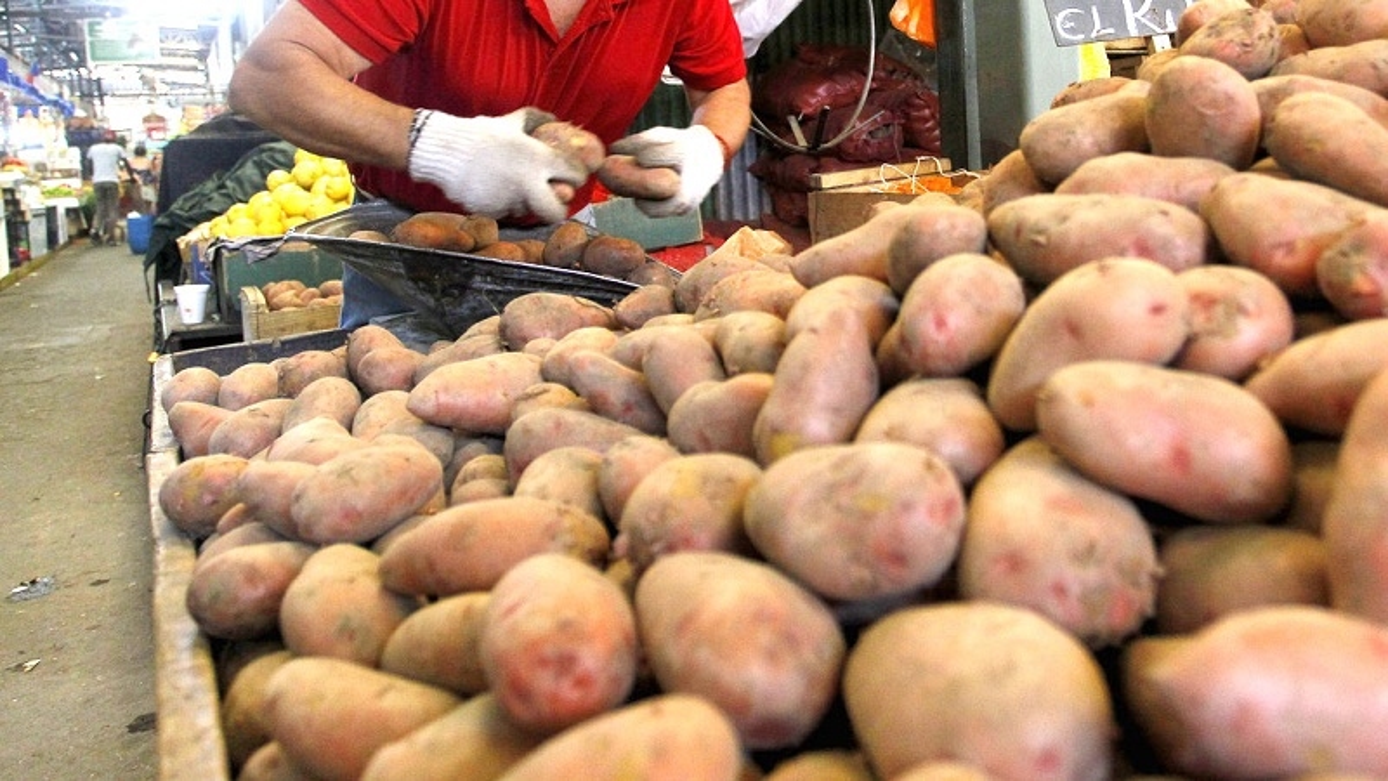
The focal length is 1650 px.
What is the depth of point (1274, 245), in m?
0.909
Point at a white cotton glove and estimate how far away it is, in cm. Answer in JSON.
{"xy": [493, 164], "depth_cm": 134.0}
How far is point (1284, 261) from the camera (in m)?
0.909
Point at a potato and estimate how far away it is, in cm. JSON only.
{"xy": [1170, 438], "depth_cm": 84.8}
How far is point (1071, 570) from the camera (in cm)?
83.3
